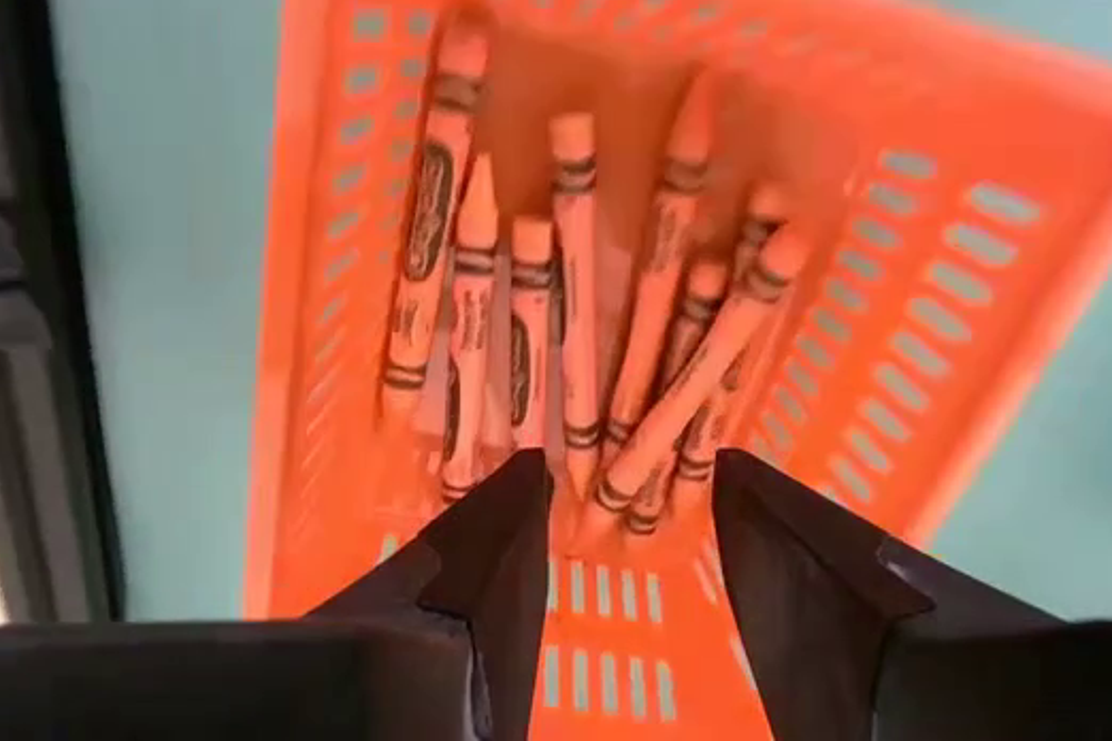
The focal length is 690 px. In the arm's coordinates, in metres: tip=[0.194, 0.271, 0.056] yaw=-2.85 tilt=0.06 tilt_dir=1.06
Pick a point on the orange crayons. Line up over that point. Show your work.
Orange crayons: pixel (580, 316)
Spot straight below the gripper: (624, 363)
Gap right in the picture ≈ -0.010 m
Gap up in the picture ≈ 0.012 m
Picture right, in the arm's axes = (cos(yaw), sin(yaw)) = (cos(-2.85), sin(-2.85)) = (-0.958, -0.287)
Picture up, in the arm's axes = (-sin(yaw), cos(yaw)) = (0.287, -0.958)
Move = gap right × picture right + gap up × picture up = -0.010 × (-0.958, -0.287) + 0.012 × (0.287, -0.958) = (0.013, -0.009) m
Target = tip + move = (0.194, 0.271) + (0.013, -0.009) = (0.207, 0.262) m
Length of the move = √(0.013² + (-0.009)²) = 0.016 m
Already lined up (within 0.02 m)? 0.016 < 0.02, so yes
